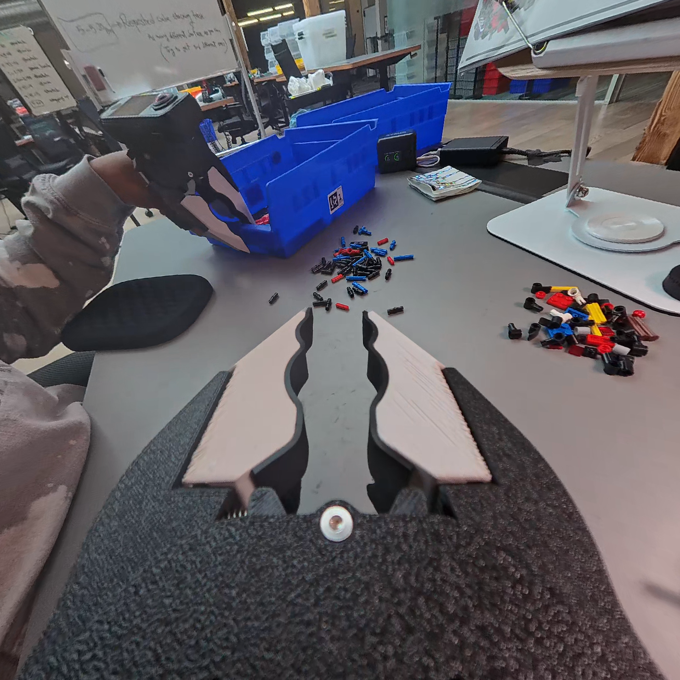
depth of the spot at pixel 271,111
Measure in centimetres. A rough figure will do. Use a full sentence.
The depth of the spot at pixel 271,111 is 478 centimetres.
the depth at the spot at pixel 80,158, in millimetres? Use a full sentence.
The camera sees the spot at pixel 80,158 at a depth of 3801 millimetres.
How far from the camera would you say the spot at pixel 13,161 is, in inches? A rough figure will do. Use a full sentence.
The distance from the camera to the spot at pixel 13,161 is 119 inches.
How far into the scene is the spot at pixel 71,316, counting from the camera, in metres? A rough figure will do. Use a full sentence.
The spot at pixel 71,316 has a depth from the camera of 0.38 metres.
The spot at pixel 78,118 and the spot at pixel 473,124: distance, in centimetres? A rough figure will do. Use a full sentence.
A string stretched from the spot at pixel 78,118 to the spot at pixel 473,124 would measure 456 centimetres.
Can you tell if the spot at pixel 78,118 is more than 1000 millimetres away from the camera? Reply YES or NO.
YES
